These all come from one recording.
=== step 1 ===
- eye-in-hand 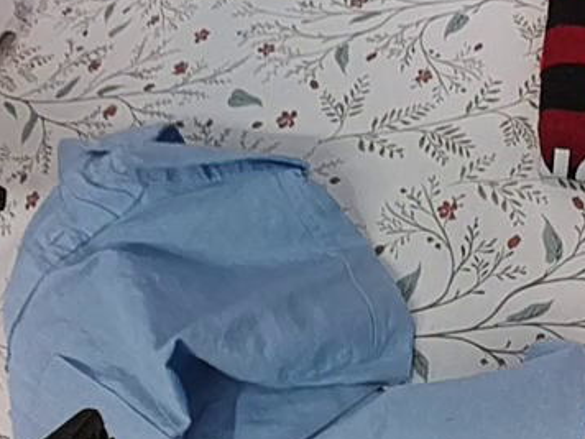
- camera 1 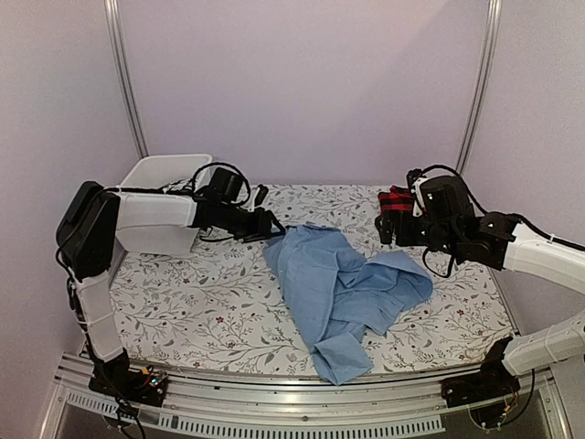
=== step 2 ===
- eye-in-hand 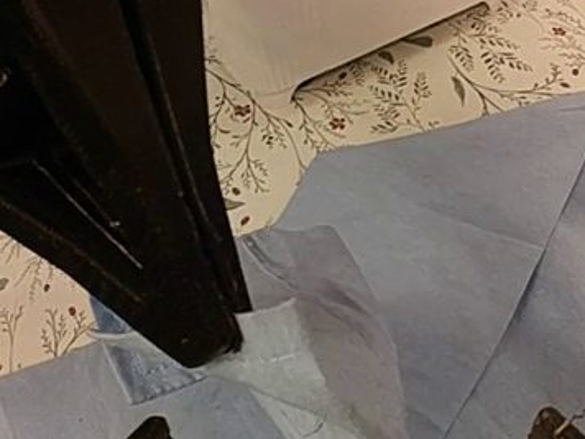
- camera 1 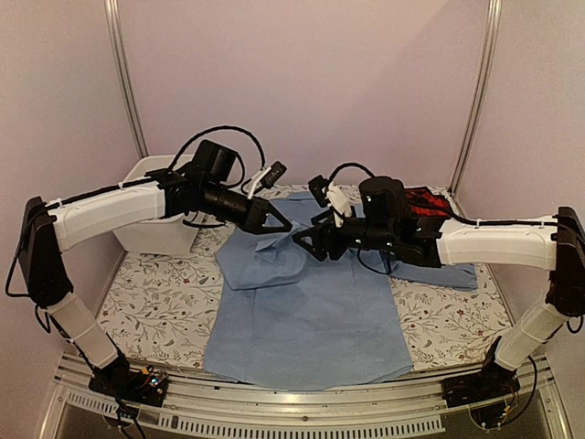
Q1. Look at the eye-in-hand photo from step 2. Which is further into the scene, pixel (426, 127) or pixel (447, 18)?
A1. Pixel (447, 18).

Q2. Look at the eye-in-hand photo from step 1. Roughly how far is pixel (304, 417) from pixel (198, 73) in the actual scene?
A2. Around 11.8 in.

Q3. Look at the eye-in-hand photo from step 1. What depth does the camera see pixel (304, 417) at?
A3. Around 11.7 in.

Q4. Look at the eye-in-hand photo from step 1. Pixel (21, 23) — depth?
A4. Around 23.6 in.

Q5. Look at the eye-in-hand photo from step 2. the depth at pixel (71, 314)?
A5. Around 15.4 in.

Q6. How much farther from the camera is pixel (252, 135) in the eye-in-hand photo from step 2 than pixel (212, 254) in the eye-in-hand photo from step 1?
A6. 5.4 in.

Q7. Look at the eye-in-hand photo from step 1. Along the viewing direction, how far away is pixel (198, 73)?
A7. Around 18.3 in.

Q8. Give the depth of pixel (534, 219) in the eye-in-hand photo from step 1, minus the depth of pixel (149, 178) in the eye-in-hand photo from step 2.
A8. 9.4 in.

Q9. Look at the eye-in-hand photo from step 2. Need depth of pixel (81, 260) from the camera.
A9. Around 4.0 in.

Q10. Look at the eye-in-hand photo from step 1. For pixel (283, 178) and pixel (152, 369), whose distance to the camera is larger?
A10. Pixel (283, 178).

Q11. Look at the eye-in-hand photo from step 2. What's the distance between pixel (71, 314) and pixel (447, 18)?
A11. Around 17.4 in.

